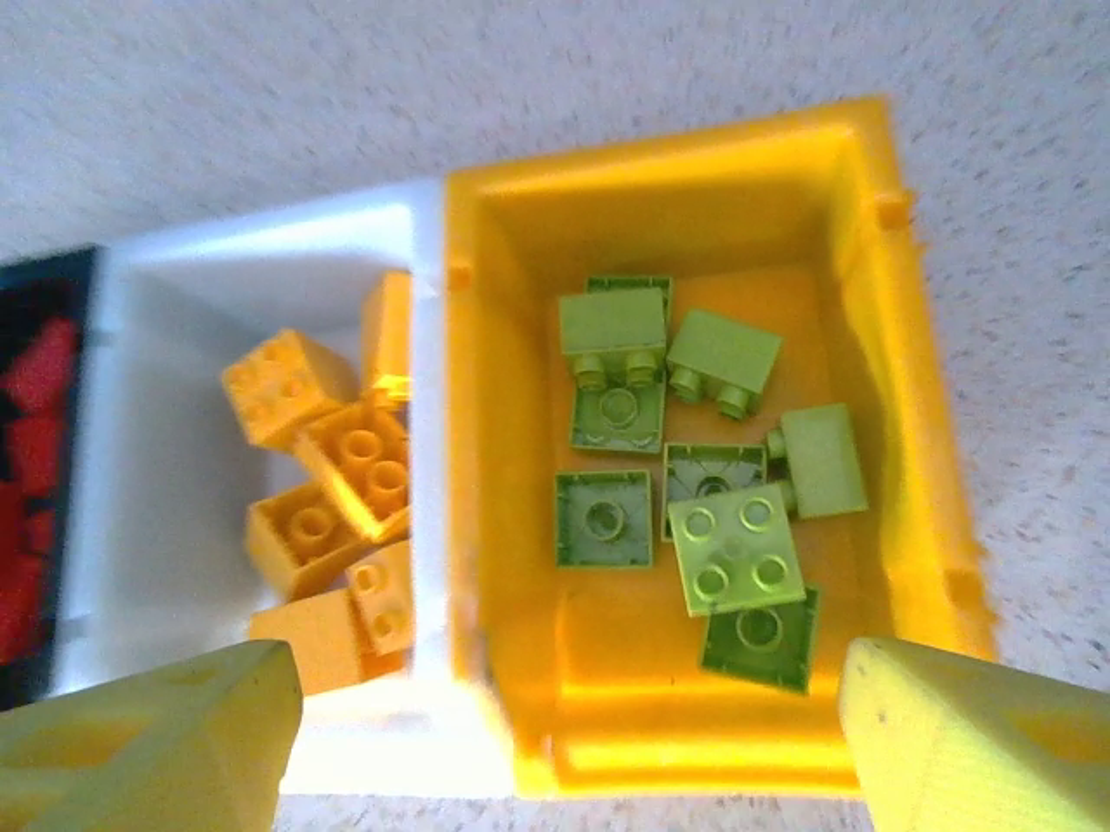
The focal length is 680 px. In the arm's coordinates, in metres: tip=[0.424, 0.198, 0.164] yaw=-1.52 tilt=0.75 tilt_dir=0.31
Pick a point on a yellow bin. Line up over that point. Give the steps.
Yellow bin: at (694, 174)
Spot straight below the gripper: (664, 633)
Error right in the image ≈ 0.021 m
Error up in the image ≈ 0.123 m
Image right, in the arm's axes = (cos(yaw), sin(yaw)) = (cos(-1.52), sin(-1.52)) = (0.051, -0.999)
Image up, in the arm's axes = (-sin(yaw), cos(yaw)) = (0.999, 0.051)
Move = error right × image right + error up × image up = 0.021 × (0.051, -0.999) + 0.123 × (0.999, 0.051) = (0.124, -0.015) m
Target = tip + move = (0.424, 0.198) + (0.124, -0.015) = (0.548, 0.183) m
Length of the move = √(0.124² + (-0.015)²) = 0.125 m
Already lined up (within 0.02 m)? 0.125 ≥ 0.02, so no
